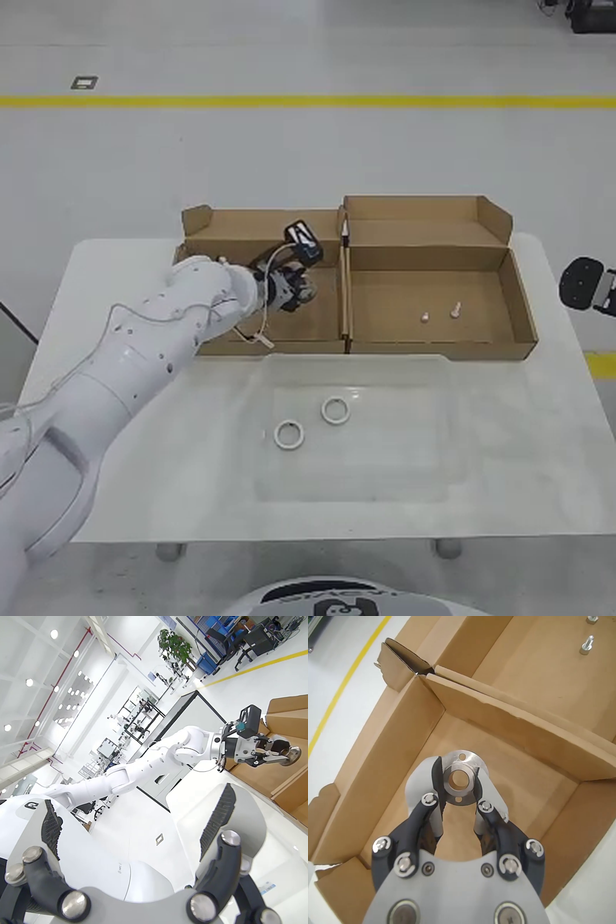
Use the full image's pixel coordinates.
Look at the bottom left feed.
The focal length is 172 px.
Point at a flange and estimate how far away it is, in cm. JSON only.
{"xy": [293, 754], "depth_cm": 40.0}
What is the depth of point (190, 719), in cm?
104.5
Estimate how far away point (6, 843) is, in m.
0.34
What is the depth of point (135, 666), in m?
5.37
